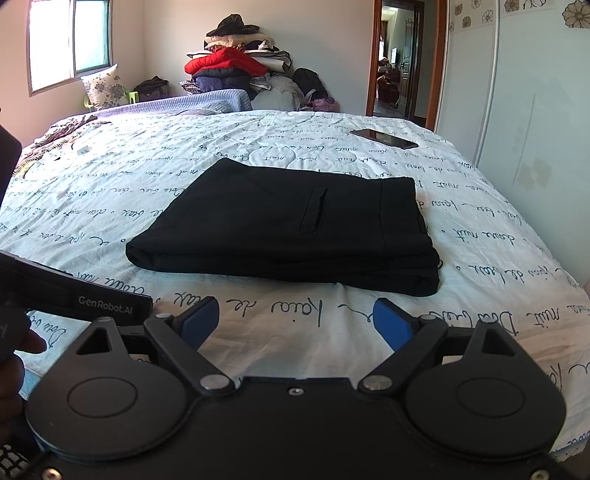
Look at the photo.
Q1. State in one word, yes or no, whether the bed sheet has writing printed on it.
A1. Yes

Q2. What depth does the camera see the dark phone at (384, 139) at? Roughly is fine.
A2. 60 cm.

Q3. How far is the surface at (184, 441) from me, looking through this camera? Roughly is fine.
A3. 4 cm.

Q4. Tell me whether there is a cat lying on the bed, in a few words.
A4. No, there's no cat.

Q5. depth from camera for the spot at (288, 225)
Roughly is fine.
A5. 25 cm.

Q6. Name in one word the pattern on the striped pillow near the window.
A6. Floral

